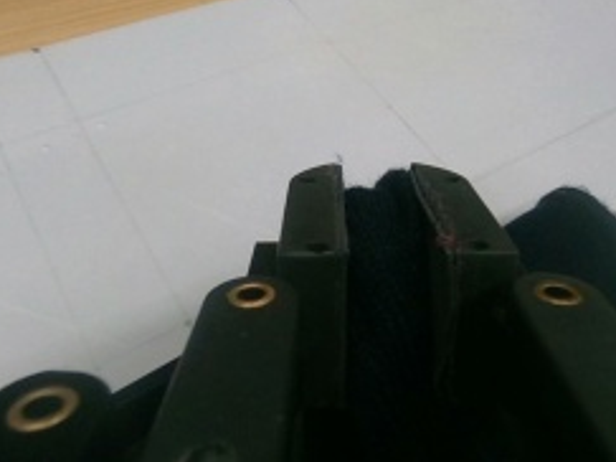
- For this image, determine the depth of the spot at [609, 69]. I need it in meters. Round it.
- ~0.28m.
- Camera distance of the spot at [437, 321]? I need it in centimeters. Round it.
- ~9cm.
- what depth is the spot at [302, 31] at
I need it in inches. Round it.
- ~11in.
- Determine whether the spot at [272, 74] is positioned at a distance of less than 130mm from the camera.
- Nope.
